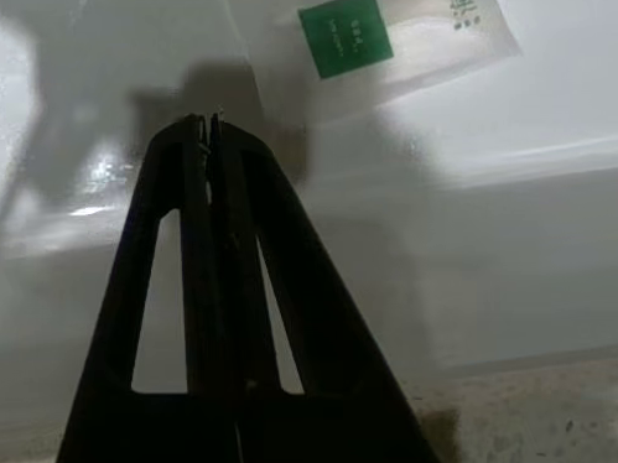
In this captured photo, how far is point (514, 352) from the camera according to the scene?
0.26 metres

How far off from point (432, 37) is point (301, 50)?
47mm

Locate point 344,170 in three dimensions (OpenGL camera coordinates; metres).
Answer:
(0.013, 0.025, -0.328)

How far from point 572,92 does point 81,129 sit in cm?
19.2

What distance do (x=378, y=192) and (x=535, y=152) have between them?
0.208 ft

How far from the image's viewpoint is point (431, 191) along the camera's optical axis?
0.33 metres

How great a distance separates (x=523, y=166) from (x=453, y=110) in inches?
1.42

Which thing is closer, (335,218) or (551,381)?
(551,381)

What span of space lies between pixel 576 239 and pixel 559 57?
7.3cm

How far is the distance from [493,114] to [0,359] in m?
0.21

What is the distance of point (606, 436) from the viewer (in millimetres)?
232

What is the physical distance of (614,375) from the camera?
0.23m

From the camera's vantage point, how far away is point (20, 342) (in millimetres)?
280

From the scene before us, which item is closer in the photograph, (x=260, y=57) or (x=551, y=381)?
(x=551, y=381)

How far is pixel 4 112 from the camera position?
0.30 m

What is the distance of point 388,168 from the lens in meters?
0.33

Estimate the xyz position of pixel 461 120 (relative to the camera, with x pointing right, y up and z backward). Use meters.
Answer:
(0.058, 0.045, -0.332)

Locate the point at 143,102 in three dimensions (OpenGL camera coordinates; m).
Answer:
(-0.064, 0.051, -0.308)

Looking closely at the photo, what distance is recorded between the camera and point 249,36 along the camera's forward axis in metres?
0.30

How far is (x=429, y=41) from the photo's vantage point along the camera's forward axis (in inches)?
11.96

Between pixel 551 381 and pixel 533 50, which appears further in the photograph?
pixel 533 50
